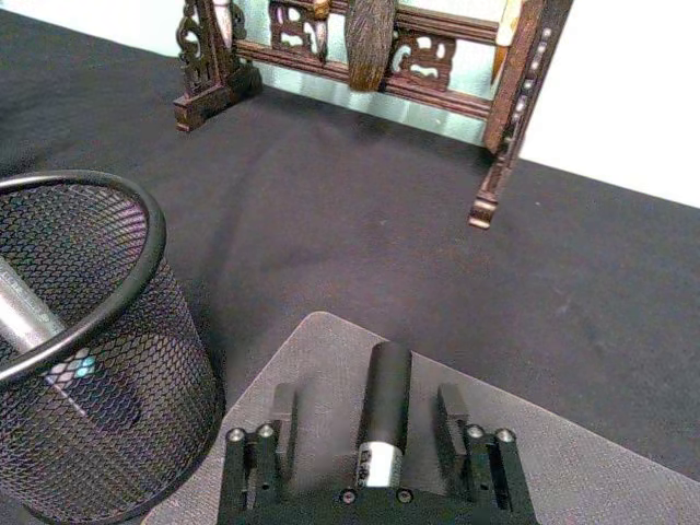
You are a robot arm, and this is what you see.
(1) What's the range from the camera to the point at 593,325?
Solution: 0.224 meters
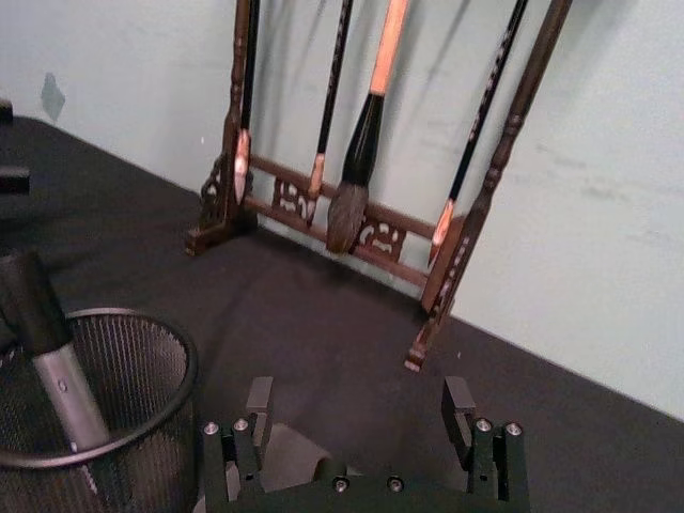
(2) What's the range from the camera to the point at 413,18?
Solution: 0.349 meters
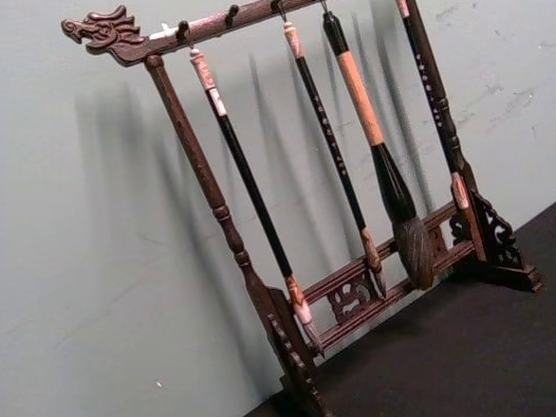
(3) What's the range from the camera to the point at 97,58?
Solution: 0.330 meters
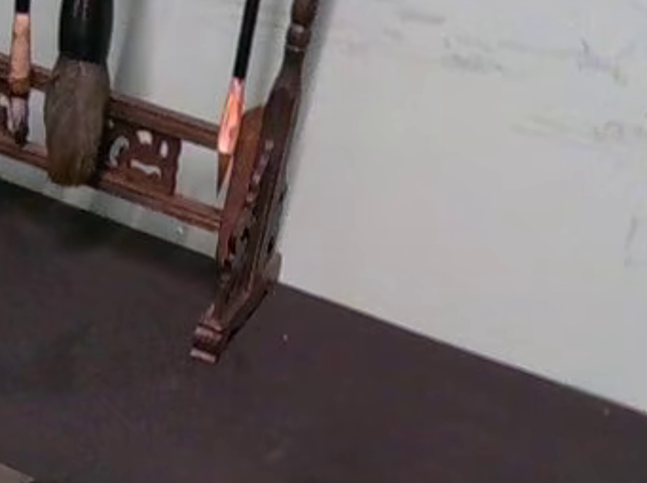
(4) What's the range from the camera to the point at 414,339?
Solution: 0.442 meters
